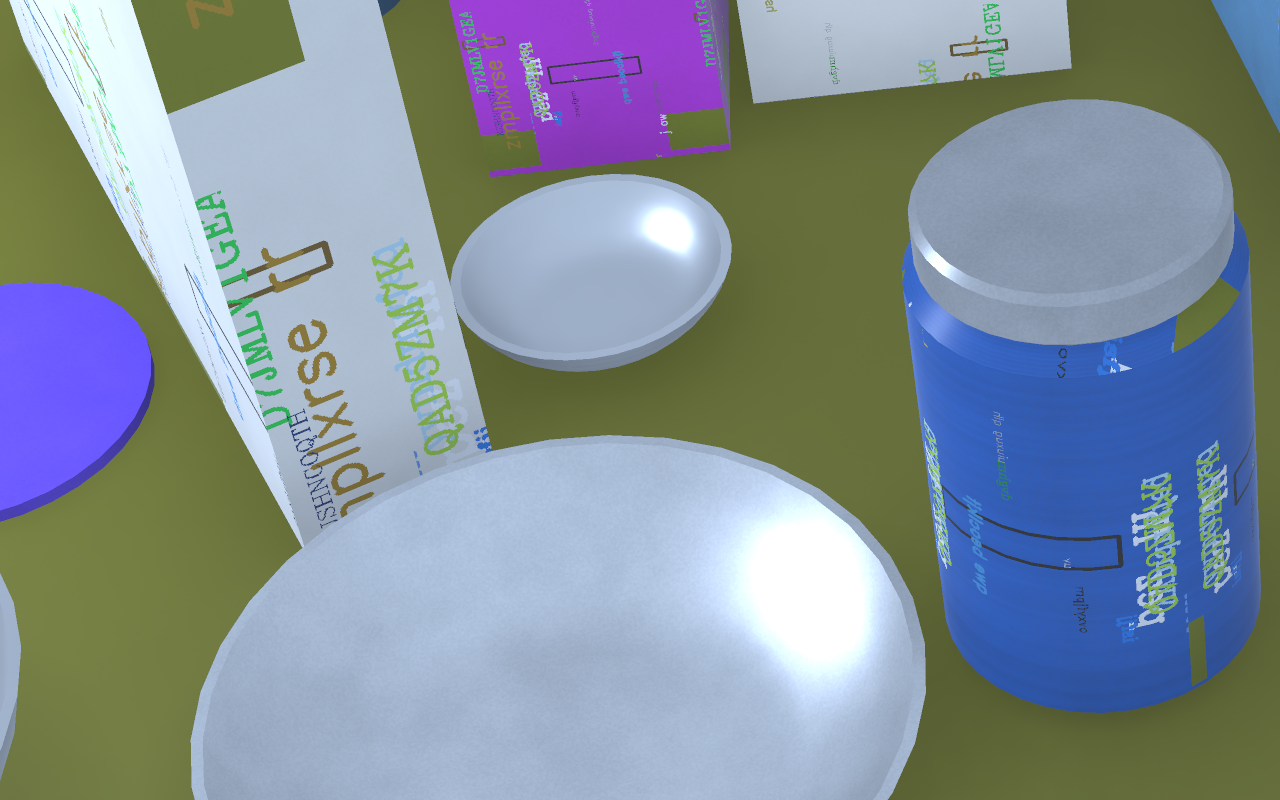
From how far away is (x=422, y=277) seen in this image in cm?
82.5

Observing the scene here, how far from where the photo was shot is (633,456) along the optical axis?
2.726 ft

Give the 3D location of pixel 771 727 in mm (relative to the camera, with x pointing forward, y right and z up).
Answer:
(789, 32, -81)

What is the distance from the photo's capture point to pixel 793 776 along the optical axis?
0.773m

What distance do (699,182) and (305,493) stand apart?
0.176 meters

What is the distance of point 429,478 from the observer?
83.3 centimetres

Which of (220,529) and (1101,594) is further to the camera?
(220,529)

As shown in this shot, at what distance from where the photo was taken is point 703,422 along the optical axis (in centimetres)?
88.1

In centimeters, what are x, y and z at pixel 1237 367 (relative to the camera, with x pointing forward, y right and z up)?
(72.4, 13.5, 0.7)

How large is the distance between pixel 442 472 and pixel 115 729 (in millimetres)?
107

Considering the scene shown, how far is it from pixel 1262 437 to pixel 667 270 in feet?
0.597

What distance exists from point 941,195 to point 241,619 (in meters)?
0.213

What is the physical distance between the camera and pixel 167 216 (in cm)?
85.5

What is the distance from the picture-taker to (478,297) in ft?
3.002

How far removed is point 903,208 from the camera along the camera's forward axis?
3.068ft

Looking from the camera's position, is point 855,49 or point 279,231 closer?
point 279,231

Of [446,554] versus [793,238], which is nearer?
[446,554]
